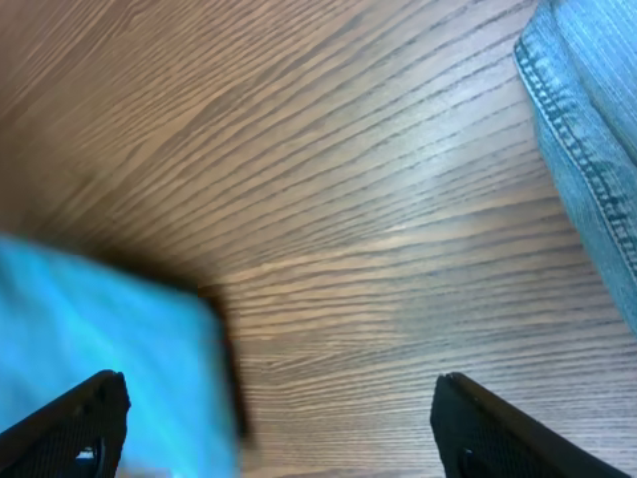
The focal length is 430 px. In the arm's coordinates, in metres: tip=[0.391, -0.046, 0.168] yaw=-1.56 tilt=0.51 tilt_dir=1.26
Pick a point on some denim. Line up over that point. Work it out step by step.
Denim: at (611, 53)
Going straight down, the gripper lands at: (426, 224)
Error right in the image ≈ 0.068 m
Error up in the image ≈ 0.082 m
Image right, in the arm's axes = (cos(yaw), sin(yaw)) = (cos(-1.56), sin(-1.56)) = (0.011, -1.000)
Image up, in the arm's axes = (-sin(yaw), cos(yaw)) = (1.000, 0.011)
Move = error right × image right + error up × image up = 0.068 × (0.011, -1.000) + 0.082 × (1.000, 0.011) = (0.083, -0.067) m
Target = tip + move = (0.391, -0.046) + (0.083, -0.067) = (0.474, -0.113) m
Length of the move = √(0.083² + (-0.067)²) = 0.107 m
Already lined up (within 0.02 m)? 0.107 ≥ 0.02, so no
